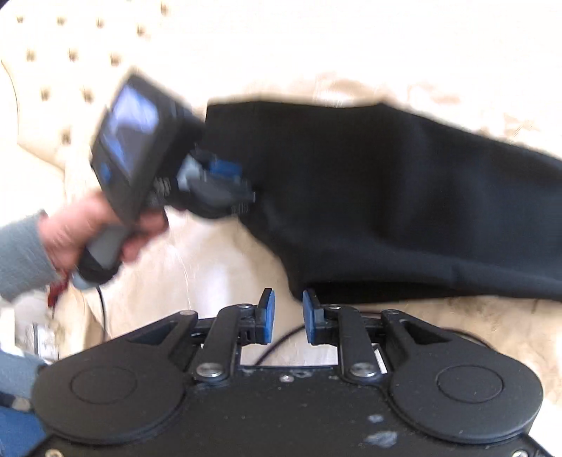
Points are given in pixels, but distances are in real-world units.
Between the spot at (332, 188) and the spot at (357, 117), the distance is 79 mm.
The spot at (357, 117) appears at a camera distance of 242 mm.
Comparing how far the spot at (332, 188) and the spot at (390, 223) are from the camera, the farther is the spot at (332, 188).
Seen from the camera, the spot at (184, 81) lies at a depth of 501 mm.
The nearer to the camera, of the spot at (97, 108) and the spot at (405, 99), is the spot at (405, 99).
